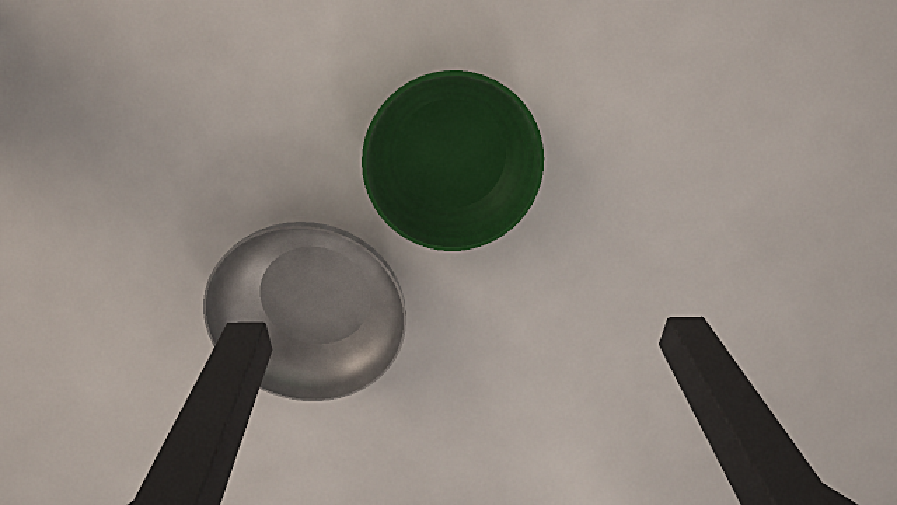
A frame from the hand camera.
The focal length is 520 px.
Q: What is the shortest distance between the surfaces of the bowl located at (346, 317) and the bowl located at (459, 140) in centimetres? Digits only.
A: 1.6
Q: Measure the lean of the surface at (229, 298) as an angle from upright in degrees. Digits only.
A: 44
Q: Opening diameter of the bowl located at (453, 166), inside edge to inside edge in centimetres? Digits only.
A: 8.2
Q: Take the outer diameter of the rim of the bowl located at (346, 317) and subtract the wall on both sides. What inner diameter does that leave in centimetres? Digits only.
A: 10.2
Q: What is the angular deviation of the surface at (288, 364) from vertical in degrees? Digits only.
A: 49
